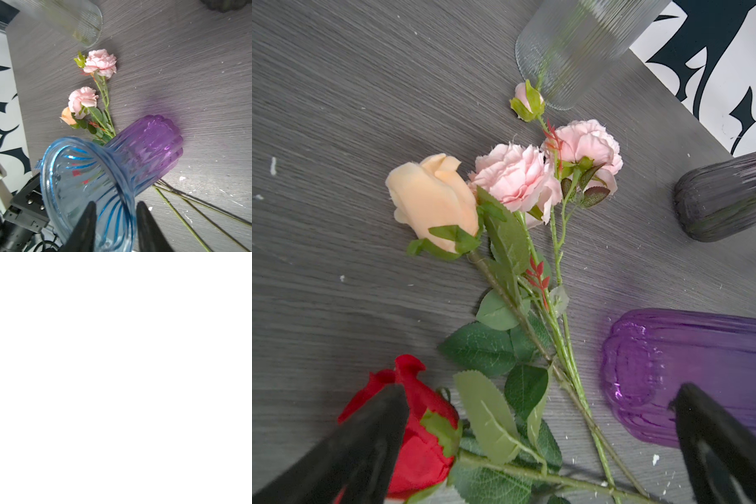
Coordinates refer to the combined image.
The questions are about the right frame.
[request] Lateral offset direction of the red rose at (x=424, y=462) relative to the TCP: left or right? Answer in a sentence.
[reply] That's left.
[request] In the tool frame, what's the up/down move from the current aim to the red rose at (x=424, y=462)? Answer in a sentence.
[reply] Nudge it 0.053 metres down.
